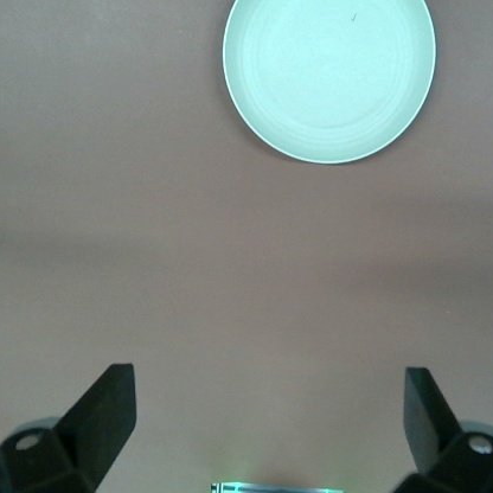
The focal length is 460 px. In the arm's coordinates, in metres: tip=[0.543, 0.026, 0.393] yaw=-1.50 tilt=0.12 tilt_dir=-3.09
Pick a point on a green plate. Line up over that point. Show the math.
Green plate: pixel (328, 51)
Where the gripper would land: (292, 182)
Gap right in the picture ≈ 0.042 m
Gap up in the picture ≈ 0.146 m
Picture right, in the arm's axes = (cos(yaw), sin(yaw)) = (cos(-1.50), sin(-1.50)) = (0.071, -0.997)
Picture up, in the arm's axes = (-sin(yaw), cos(yaw)) = (0.997, 0.071)
Move = gap right * picture right + gap up * picture up = 0.042 * (0.071, -0.997) + 0.146 * (0.997, 0.071) = (0.149, -0.032) m
New position = tip + move = (0.543, 0.026) + (0.149, -0.032) = (0.692, -0.006) m
Distance to move = sqrt(0.149^2 + (-0.032)^2) = 0.152 m
Already lined up (within 0.02 m)? 0.152 >= 0.02, so no
